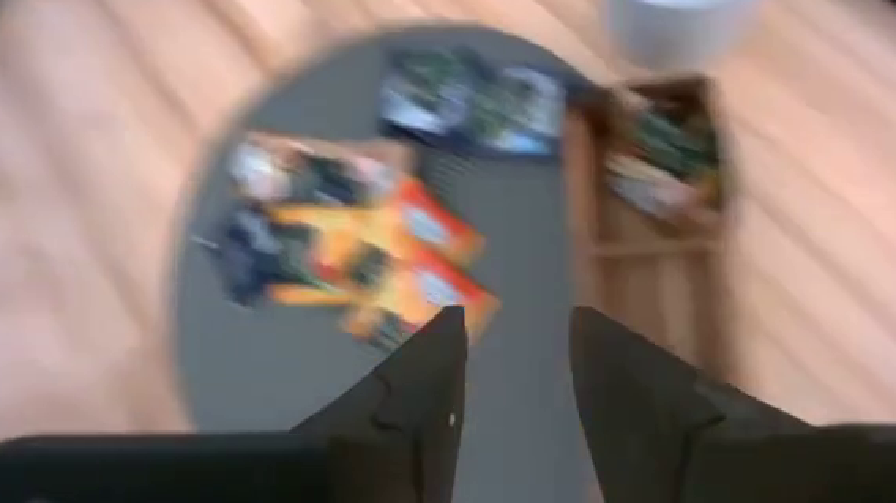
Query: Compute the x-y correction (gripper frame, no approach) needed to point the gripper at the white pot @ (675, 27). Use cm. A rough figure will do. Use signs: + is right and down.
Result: +10, -7
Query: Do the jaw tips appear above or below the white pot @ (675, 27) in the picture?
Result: below
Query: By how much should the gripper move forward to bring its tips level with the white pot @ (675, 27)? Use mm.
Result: 199
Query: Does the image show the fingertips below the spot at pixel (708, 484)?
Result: no
